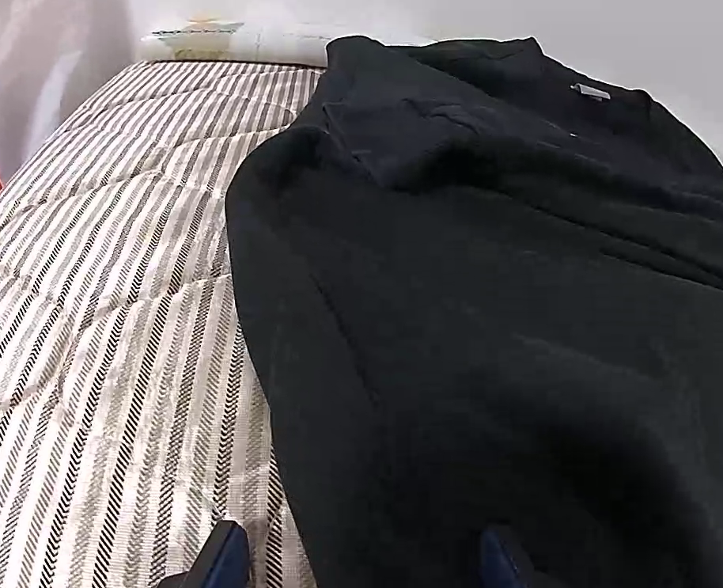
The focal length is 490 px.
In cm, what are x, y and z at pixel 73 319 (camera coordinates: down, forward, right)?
(0.4, 16.6, -11.1)

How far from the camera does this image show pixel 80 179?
24.3 cm

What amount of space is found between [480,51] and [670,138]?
245mm

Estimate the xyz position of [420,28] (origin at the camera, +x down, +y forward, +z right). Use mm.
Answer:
(-286, 462, 59)

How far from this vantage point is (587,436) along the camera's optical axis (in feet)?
0.457

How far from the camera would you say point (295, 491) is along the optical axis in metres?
0.123

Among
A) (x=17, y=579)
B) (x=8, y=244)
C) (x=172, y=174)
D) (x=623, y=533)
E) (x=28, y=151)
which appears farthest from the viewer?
(x=28, y=151)

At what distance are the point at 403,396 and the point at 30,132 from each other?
1.474 feet

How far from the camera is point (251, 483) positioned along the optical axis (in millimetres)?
128

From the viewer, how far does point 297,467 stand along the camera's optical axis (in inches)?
5.00

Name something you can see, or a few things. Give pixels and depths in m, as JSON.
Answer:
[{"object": "bed", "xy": [17, 373], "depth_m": 0.141}, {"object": "black shirt", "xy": [531, 333], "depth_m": 0.177}]

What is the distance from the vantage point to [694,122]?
20.57 inches

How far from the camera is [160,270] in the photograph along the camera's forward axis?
19.1 cm

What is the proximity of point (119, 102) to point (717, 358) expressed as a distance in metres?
0.428

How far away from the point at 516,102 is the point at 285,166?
29.5 cm

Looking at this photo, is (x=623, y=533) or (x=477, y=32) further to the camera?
(x=477, y=32)

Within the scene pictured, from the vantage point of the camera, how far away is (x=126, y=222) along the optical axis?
21.5 cm

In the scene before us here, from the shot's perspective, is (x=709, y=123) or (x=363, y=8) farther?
(x=709, y=123)
